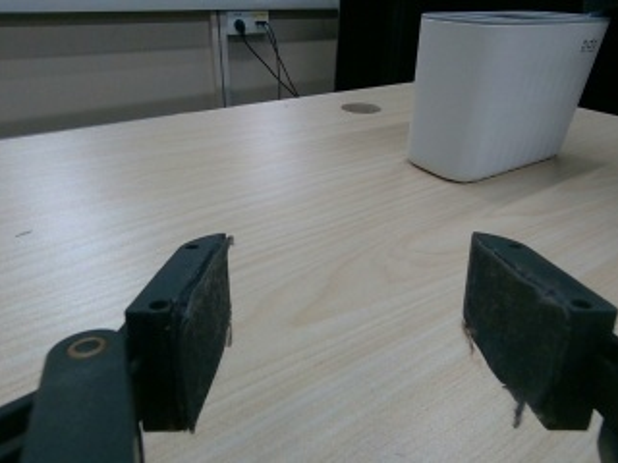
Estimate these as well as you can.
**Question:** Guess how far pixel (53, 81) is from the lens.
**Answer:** 129.4 centimetres

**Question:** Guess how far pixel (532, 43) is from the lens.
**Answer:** 26.7 centimetres

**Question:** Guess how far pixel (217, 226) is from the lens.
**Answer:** 25.5 centimetres

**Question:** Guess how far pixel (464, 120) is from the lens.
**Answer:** 29.1 centimetres

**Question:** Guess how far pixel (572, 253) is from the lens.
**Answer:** 24.0 centimetres

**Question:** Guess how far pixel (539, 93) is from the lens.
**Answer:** 30.5 centimetres

